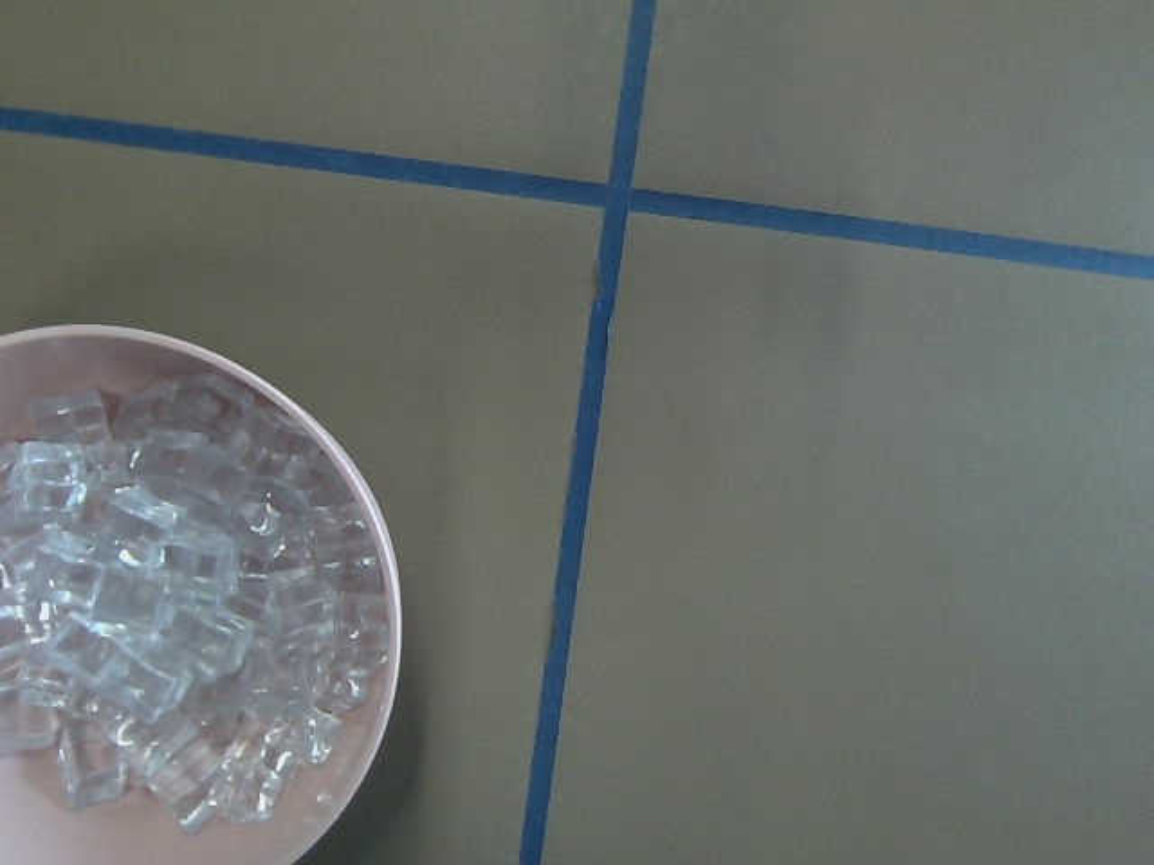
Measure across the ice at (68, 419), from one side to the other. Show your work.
True size ~ 1.8 cm
Edge pixels: (64, 395), (72, 441)
Apparent size = sqrt((72 - 64)**2 + (441 - 395)**2) = 47 px
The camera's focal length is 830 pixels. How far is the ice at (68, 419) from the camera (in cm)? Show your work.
Distance from the camera = focal length * true size / apparent size = 830 * 1.8 / 47 = 31.8 cm
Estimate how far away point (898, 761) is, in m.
0.375
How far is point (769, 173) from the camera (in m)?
0.364
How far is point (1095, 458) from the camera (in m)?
0.370
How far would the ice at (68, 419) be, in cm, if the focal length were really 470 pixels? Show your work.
Distance from the camera = focal length * true size / apparent size = 470 * 1.8 / 47 = 18.0 cm
